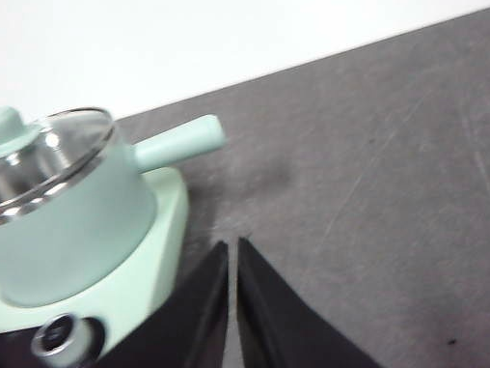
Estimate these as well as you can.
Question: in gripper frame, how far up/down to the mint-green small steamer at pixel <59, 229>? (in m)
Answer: Down 0.096 m.

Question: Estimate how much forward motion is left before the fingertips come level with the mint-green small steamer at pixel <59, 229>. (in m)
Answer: 0.170 m.

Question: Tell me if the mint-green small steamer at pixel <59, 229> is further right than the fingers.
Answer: No.

